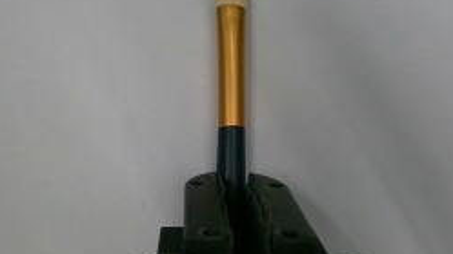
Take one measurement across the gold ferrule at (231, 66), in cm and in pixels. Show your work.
Actual size ~ 3.6 cm
Opposite edges: (231, 6), (231, 126)
Apparent size = 126 - 6 = 120 px
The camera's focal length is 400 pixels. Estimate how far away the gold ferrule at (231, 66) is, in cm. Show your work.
Depth = focal length * actual size / apparent size = 400 * 3.6 / 120 = 12.0 cm
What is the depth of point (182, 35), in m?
0.120
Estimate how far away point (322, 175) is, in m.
0.113
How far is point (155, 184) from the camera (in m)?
0.115
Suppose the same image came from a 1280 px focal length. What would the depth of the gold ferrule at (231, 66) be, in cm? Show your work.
Depth = focal length * actual size / apparent size = 1280 * 3.6 / 120 = 38.4 cm
